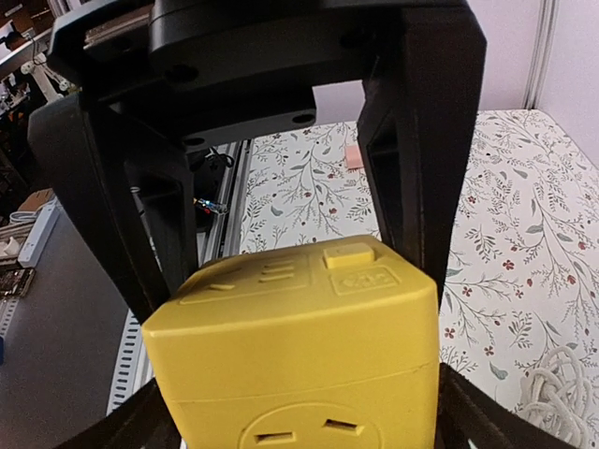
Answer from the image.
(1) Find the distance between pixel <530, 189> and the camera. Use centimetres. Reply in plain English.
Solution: In camera coordinates, pixel <530, 189> has a depth of 44.9 centimetres.
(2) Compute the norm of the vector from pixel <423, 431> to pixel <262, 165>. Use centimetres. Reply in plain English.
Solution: Pixel <423, 431> and pixel <262, 165> are 57.2 centimetres apart.
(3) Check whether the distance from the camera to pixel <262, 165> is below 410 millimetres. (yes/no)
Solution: no
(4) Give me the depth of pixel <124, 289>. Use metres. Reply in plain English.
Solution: From where the picture was taken, pixel <124, 289> is about 0.067 metres away.
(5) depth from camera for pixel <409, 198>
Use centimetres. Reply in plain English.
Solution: From where the picture was taken, pixel <409, 198> is about 6.9 centimetres away.
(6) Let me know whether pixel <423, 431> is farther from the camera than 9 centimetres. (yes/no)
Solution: no
